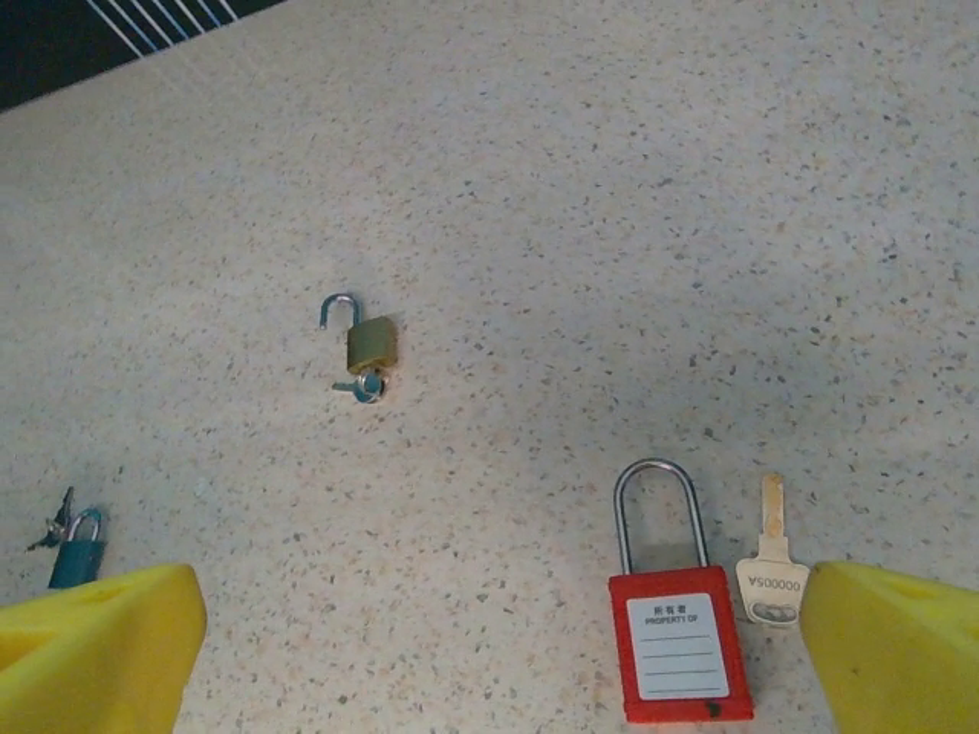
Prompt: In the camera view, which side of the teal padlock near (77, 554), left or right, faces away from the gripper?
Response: left

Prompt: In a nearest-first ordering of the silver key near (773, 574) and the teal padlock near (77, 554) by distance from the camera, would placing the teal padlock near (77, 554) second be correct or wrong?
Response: correct

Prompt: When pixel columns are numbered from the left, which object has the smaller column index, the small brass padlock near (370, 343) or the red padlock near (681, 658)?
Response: the small brass padlock

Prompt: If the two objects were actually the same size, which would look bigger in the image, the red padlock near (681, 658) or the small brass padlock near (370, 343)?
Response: the red padlock

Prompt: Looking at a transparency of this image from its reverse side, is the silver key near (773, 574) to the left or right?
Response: left

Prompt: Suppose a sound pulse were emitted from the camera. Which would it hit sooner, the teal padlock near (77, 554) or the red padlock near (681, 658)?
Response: the red padlock

